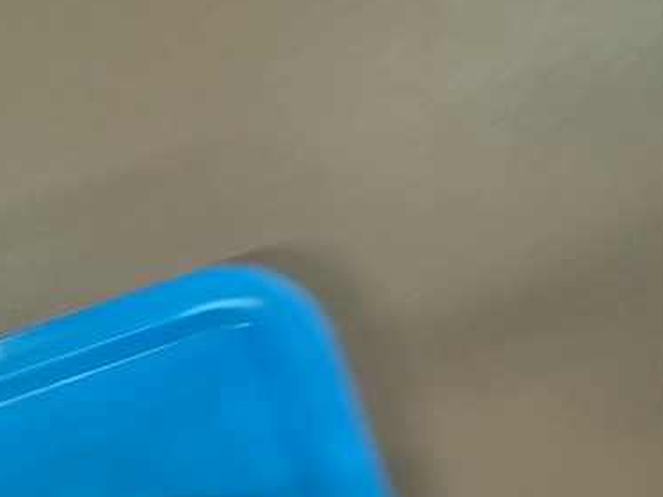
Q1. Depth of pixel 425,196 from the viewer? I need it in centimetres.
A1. 27.0 cm

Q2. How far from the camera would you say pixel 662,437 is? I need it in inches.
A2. 11.1 in

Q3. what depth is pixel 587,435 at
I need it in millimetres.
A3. 279 mm

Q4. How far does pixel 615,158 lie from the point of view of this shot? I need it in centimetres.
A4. 27.4 cm

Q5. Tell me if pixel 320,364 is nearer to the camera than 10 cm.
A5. No

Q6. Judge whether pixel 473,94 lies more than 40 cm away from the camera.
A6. No

